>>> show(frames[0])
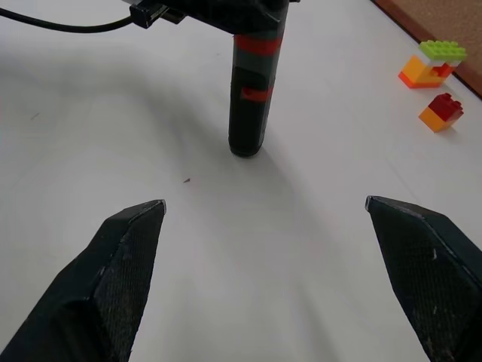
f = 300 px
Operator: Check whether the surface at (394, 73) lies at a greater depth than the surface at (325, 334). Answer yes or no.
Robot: yes
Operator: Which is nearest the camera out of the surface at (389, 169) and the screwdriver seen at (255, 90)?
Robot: the screwdriver seen at (255, 90)
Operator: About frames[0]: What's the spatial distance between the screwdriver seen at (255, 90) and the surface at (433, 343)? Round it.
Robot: around 8 inches
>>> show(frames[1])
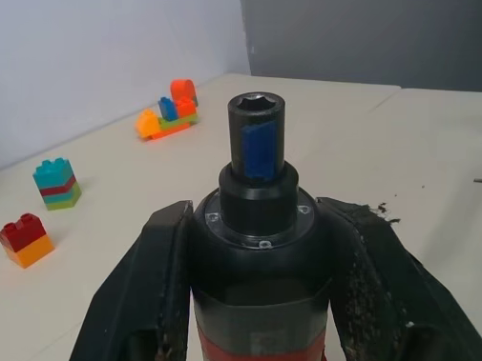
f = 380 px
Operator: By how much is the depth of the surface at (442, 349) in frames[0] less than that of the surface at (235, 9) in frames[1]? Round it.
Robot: 31 inches
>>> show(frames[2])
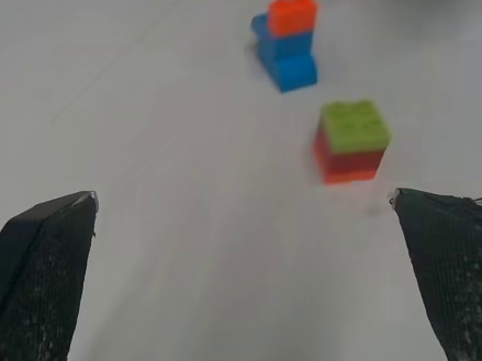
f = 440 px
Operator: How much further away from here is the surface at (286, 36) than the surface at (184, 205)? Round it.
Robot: around 2 inches
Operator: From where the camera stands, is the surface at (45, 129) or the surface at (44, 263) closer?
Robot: the surface at (44, 263)
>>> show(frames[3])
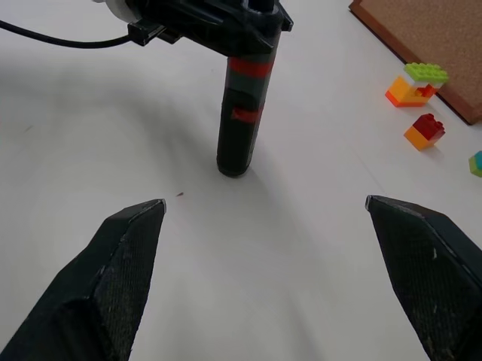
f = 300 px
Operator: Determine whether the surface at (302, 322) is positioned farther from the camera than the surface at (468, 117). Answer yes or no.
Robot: no
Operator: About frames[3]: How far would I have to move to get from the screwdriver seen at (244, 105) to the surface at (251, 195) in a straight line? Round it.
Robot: around 4 inches
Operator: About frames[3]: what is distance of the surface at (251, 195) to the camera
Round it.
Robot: around 11 inches
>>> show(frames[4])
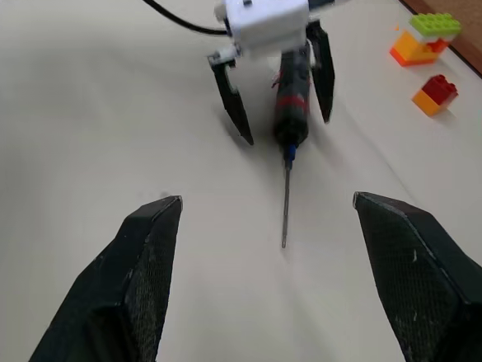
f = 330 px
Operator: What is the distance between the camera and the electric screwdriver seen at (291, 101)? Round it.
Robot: around 12 inches
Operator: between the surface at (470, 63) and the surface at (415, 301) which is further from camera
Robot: the surface at (470, 63)
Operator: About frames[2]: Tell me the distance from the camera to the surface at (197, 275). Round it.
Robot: around 9 inches
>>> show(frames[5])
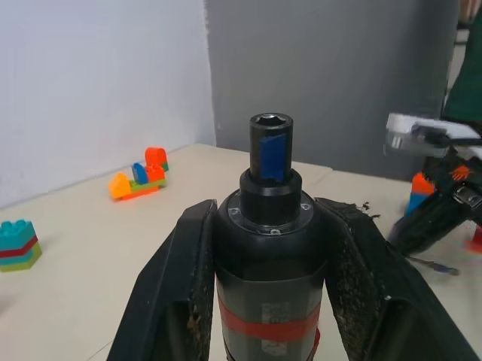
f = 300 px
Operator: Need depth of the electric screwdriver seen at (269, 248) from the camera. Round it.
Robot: around 3 inches
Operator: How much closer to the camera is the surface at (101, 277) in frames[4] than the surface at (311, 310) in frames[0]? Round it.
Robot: 6 inches
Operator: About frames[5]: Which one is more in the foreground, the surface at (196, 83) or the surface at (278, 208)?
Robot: the surface at (278, 208)
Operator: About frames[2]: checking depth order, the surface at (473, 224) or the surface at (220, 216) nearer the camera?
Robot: the surface at (473, 224)
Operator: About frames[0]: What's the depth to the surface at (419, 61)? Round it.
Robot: around 17 inches
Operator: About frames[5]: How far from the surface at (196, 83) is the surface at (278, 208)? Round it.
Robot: around 31 inches
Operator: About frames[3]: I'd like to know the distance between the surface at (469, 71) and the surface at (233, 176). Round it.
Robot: around 19 inches
